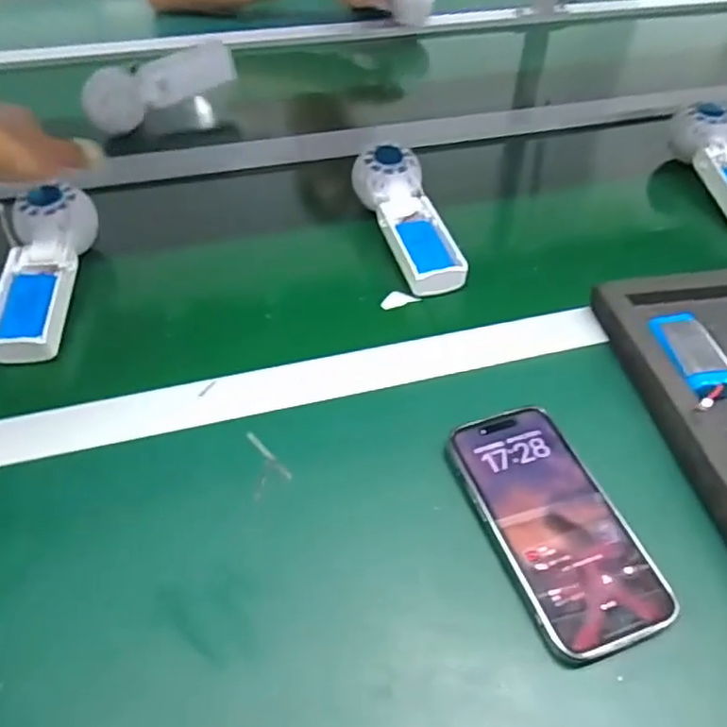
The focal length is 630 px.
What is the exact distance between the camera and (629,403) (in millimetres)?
441

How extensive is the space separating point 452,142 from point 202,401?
2.791ft

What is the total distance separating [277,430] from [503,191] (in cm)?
91.2

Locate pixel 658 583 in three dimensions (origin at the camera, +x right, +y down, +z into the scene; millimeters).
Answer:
(159, 119, 339)

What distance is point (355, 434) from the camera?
0.420m

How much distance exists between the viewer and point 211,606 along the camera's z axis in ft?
1.137

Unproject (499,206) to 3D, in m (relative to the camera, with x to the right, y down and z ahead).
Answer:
(0.260, -0.299, 1.195)

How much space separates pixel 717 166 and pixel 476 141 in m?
0.570

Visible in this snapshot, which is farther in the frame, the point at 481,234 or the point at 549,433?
the point at 481,234

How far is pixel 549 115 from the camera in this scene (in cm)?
107.7

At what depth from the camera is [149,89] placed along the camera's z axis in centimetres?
70.2

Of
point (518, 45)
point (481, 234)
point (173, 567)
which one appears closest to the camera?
point (173, 567)

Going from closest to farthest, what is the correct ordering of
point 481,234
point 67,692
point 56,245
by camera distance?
point 67,692
point 56,245
point 481,234

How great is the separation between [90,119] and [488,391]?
528 millimetres

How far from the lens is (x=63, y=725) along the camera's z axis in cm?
30.9

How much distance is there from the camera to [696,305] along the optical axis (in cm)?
48.9

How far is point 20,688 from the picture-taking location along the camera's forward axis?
307mm

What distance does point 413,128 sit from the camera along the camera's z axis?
1.075 metres

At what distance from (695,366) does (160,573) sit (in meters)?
0.362

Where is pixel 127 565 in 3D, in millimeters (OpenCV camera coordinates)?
(-132, 113, 350)

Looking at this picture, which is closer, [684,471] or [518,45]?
[684,471]

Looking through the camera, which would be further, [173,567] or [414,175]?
[414,175]

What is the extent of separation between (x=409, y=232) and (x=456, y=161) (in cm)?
67.2
